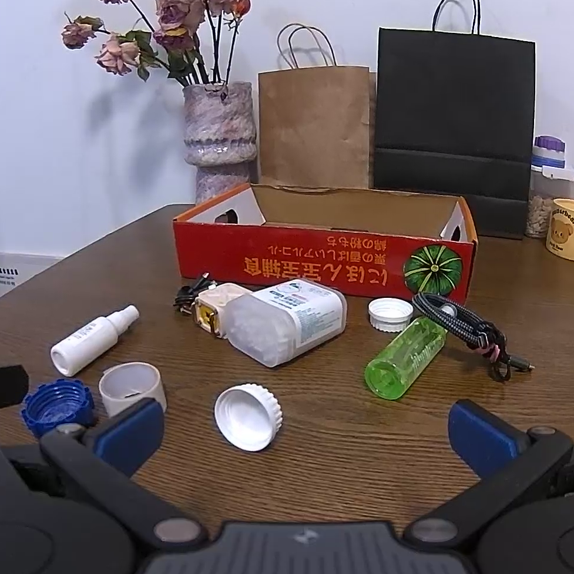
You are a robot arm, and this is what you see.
[request] Which side of the green bottle at [405, 358], right or left in the image, would need padding to protect it from a sideways knock against the white cap at [247, 417]?
[reply] left
[request] Would the horizontal pixel coordinate of the centre be larger than that of the green bottle at [405, 358]?
[reply] no
